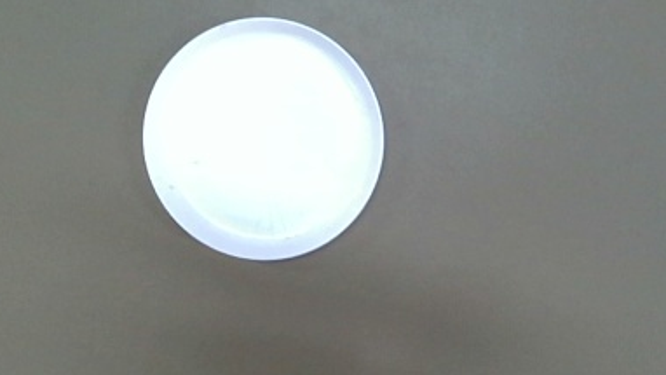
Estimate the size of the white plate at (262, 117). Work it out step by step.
Actual size ≈ 18.6 cm
Edge pixels: (263, 18), (263, 259)
Size in pixels = 259 - 18 = 241 px
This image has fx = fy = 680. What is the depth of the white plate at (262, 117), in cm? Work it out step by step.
Depth = focal length × actual size / size in pixels = 680 × 18.6 / 241 = 52.5 cm
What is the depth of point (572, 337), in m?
0.551
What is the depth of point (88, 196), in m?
0.549
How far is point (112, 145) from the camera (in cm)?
54.2
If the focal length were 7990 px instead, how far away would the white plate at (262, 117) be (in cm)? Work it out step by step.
Depth = focal length × actual size / size in pixels = 7990 × 18.6 / 241 = 616.7 cm
